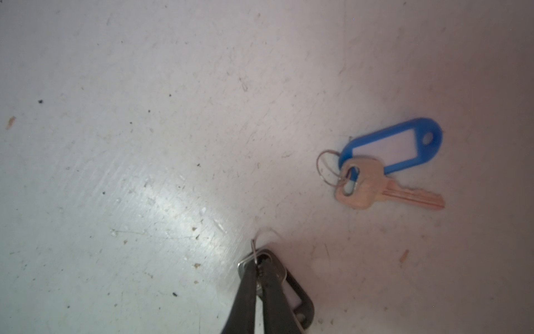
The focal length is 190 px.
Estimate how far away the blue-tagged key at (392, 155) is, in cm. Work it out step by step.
True size ≈ 2.1 cm
Edges: (384, 129), (397, 170)
Size in the image = sqrt((397 - 384)^2 + (170 - 129)^2) = 43 px
Distance = focal length * true size / size in the image = 190 * 2.1 / 43 = 9.3 cm
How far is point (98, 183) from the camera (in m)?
0.115
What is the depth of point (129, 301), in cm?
11.6
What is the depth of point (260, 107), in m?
0.103
